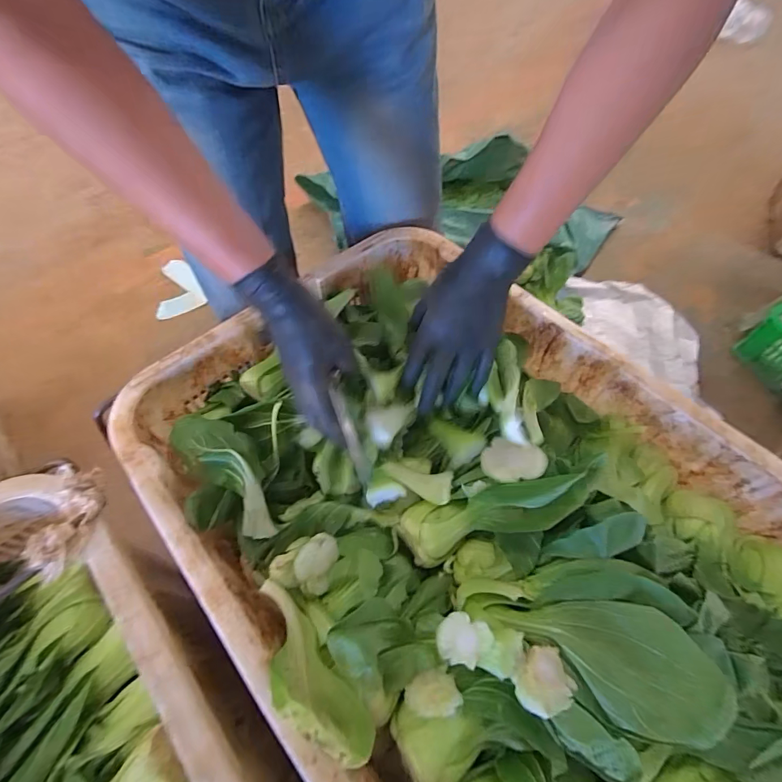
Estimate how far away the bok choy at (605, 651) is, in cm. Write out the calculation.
Opposite edges: (470, 611), (735, 719)
Physical size ≈ 22.6 cm
Apparent size = sqrt((735 - 470)^2 + (719 - 611)^2) = 286 px
Focal length ≈ 410 px
Depth = focal length * physical size / apparent size = 410 * 22.6 / 286 = 32.4 cm
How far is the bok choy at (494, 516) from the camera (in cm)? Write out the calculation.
Opposite edges: (400, 536), (591, 474)
Physical size ≈ 18.7 cm
Apparent size = sqrt((591 - 400)^2 + (536 - 474)^2) = 201 px
Depth = focal length * physical size / apparent size = 410 * 18.7 / 201 = 38.1 cm
